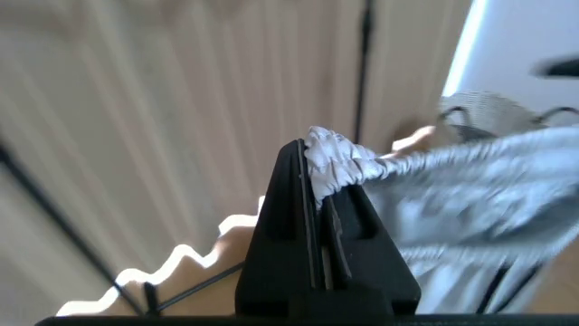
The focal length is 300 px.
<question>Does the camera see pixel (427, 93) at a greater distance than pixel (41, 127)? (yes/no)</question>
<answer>Yes.</answer>
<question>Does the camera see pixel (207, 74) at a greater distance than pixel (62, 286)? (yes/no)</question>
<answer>No.</answer>
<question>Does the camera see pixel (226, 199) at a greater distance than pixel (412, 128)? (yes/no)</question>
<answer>No.</answer>
